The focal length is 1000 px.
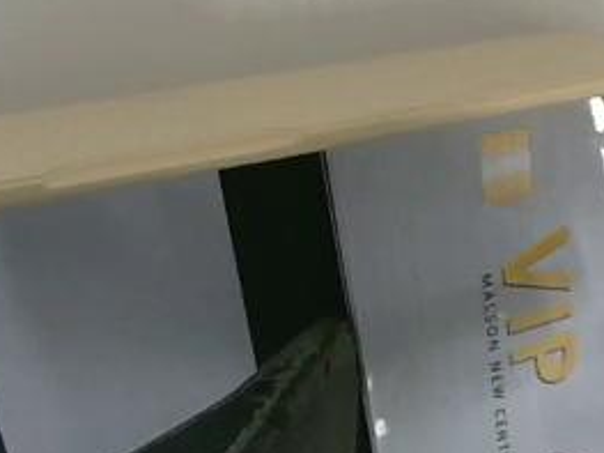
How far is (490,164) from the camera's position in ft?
0.49

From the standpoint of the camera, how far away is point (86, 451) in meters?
0.15

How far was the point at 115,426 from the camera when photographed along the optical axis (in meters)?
0.15

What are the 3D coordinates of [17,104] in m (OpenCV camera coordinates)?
(-0.037, -0.016, 0.144)

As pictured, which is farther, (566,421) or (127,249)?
(566,421)

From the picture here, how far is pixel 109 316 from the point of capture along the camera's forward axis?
0.15m

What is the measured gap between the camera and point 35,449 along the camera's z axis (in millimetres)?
151

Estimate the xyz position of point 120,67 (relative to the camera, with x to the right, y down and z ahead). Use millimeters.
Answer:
(-24, -22, 145)

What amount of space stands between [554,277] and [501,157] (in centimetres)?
2.3

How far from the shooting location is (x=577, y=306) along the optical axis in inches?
6.31

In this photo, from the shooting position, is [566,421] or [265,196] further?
[566,421]

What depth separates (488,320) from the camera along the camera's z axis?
6.20 inches

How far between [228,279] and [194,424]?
45 mm

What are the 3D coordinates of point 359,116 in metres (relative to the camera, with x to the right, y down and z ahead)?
(0.007, -0.014, 0.124)

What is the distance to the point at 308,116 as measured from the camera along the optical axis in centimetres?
12.6

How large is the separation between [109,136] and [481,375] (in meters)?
0.07

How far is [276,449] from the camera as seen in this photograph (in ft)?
0.32

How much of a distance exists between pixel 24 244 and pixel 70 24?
0.03m

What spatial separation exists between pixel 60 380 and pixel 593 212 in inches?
3.27

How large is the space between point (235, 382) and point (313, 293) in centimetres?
1.8
